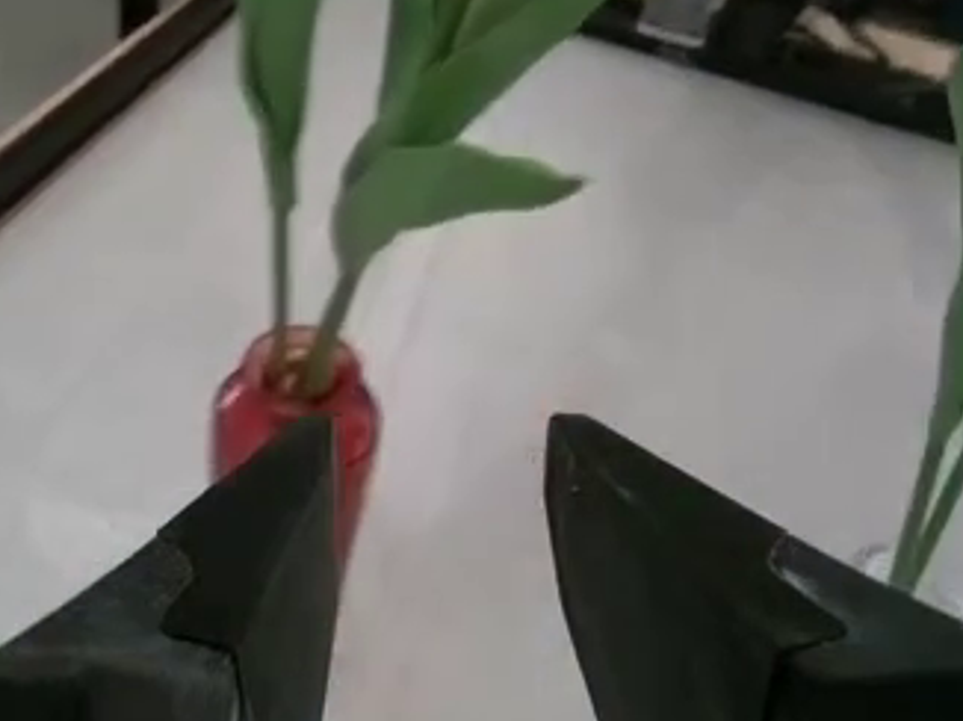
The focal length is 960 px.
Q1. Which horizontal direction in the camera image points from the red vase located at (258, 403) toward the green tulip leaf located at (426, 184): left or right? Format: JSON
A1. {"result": "right"}

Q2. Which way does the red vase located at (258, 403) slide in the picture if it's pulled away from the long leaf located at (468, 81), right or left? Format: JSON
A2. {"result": "left"}

